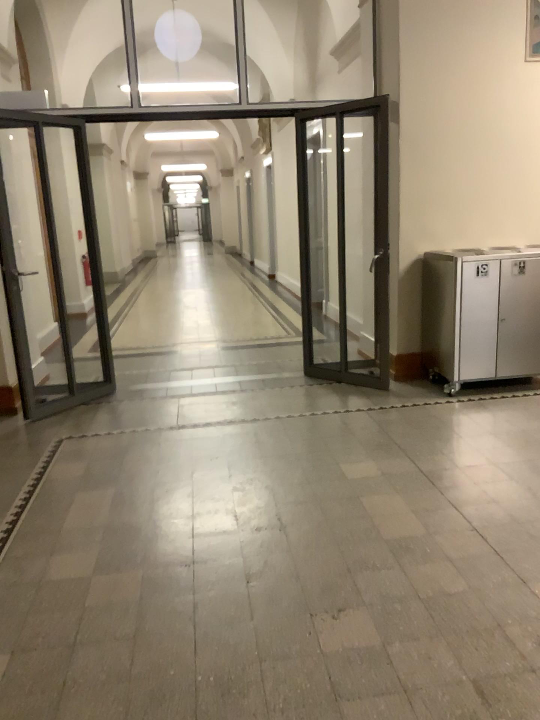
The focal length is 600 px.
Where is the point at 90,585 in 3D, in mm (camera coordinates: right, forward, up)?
(-685, 2311, -893)

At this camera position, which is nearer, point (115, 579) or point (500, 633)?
point (500, 633)

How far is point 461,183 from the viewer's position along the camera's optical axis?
181 inches

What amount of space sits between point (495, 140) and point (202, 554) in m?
3.75

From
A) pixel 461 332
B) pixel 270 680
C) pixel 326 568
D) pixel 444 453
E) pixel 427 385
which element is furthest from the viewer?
pixel 427 385

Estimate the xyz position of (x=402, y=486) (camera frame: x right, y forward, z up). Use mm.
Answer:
(657, 2967, -662)

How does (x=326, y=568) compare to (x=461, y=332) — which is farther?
(x=461, y=332)

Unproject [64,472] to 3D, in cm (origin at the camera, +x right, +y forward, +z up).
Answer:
(-114, 336, -67)

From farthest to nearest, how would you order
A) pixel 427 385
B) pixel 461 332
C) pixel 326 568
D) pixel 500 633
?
pixel 427 385 → pixel 461 332 → pixel 326 568 → pixel 500 633

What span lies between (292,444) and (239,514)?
879 mm

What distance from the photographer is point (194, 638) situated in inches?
78.2

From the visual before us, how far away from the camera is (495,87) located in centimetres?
447

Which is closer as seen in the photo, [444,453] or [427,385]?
[444,453]

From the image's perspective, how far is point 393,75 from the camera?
14.2 feet

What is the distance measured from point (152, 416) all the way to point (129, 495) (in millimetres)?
1199

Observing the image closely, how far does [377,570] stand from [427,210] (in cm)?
310

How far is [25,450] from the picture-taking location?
371 cm

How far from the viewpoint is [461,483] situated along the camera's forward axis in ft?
9.69

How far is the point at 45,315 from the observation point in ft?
14.2

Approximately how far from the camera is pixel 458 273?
4164mm

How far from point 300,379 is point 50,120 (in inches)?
104

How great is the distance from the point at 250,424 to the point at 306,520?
4.33ft

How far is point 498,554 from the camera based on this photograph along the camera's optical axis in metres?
2.35
